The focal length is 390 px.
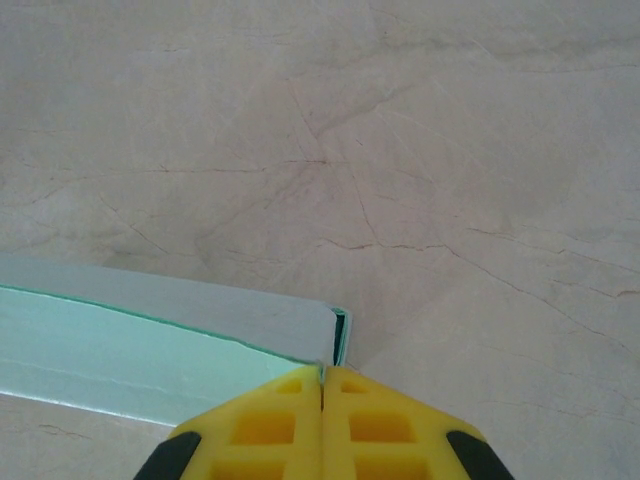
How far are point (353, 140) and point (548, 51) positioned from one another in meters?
0.123

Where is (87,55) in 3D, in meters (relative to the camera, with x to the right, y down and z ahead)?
(-0.150, -0.123, 0.257)

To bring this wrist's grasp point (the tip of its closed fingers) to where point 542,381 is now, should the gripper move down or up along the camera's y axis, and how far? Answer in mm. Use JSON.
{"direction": "down", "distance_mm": 37}

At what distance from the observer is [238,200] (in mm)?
231

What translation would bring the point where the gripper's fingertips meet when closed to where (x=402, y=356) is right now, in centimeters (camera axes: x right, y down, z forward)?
(4.5, 2.6, 11.6)

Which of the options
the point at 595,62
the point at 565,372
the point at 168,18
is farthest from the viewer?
the point at 168,18

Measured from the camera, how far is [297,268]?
221mm

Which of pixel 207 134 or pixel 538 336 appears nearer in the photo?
pixel 538 336

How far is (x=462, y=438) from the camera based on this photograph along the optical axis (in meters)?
0.062

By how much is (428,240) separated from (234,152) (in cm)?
12.4

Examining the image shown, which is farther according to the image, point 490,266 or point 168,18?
point 168,18

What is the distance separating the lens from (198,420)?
68 millimetres

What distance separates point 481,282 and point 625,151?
0.349ft

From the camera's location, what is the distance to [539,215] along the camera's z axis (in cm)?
21.1

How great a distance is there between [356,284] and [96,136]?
18.8cm

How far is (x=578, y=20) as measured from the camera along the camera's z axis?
22.5 cm

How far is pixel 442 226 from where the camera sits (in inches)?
8.51

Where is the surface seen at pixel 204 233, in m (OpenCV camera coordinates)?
(-0.065, -0.005, 0.230)

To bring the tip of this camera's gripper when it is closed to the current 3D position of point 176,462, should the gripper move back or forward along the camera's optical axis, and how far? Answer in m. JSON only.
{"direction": "back", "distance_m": 0.036}

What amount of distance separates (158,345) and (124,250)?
14.8cm

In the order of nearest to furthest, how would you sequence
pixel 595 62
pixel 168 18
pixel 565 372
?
pixel 565 372, pixel 595 62, pixel 168 18

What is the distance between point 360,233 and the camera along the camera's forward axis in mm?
220

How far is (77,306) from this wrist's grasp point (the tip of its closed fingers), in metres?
0.070

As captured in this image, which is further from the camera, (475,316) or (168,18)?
(168,18)

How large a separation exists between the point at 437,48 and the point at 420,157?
68 mm

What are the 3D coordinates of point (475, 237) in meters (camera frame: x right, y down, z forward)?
(0.087, -0.002, 0.213)

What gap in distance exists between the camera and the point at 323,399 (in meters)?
0.075
